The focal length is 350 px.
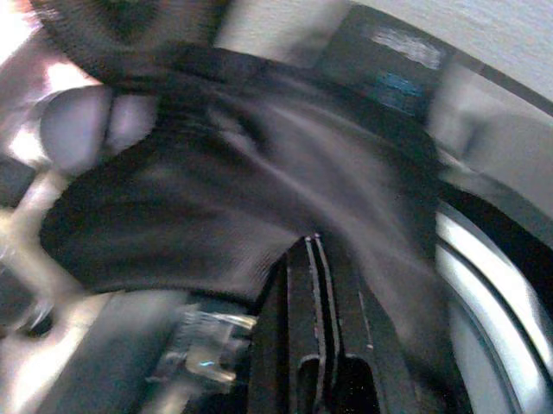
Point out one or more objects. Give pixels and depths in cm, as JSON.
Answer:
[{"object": "black garment", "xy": [200, 207], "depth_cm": 11.5}]

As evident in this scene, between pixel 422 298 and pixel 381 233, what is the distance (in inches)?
1.05

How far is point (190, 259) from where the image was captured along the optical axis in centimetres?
10.4

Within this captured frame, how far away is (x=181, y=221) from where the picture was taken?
0.112 m

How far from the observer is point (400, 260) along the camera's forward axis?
0.415 feet

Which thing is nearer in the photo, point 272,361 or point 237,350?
point 272,361

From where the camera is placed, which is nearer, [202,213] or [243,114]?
[202,213]

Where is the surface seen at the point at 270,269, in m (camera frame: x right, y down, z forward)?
(-0.001, 0.021, 0.104)

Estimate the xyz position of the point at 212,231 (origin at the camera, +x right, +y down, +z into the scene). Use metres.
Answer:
(-0.020, 0.010, 0.110)

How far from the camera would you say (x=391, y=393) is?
63mm

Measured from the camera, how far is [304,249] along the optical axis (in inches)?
3.62

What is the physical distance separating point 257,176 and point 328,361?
0.070 m

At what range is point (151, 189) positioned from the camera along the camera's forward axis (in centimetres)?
11.9

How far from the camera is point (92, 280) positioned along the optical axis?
10.5 cm

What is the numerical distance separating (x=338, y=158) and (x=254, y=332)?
0.087 meters

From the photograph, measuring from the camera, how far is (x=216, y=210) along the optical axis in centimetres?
11.5
